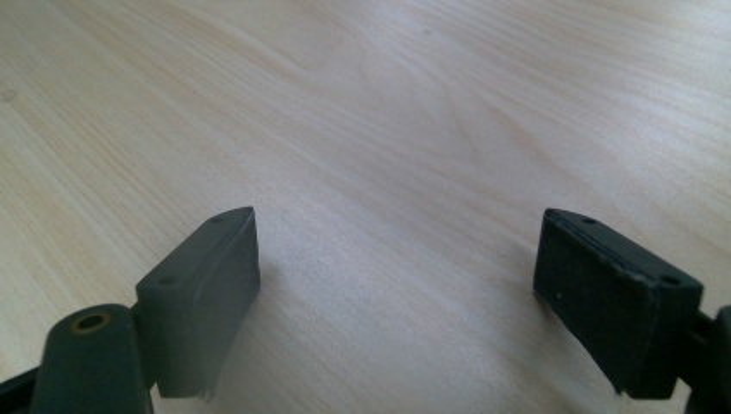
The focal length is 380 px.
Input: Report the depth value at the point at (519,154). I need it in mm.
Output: 125 mm.
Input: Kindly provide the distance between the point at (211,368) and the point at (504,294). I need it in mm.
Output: 75 mm.
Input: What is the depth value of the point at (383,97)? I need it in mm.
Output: 138 mm.
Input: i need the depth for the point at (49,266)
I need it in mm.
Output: 107 mm.
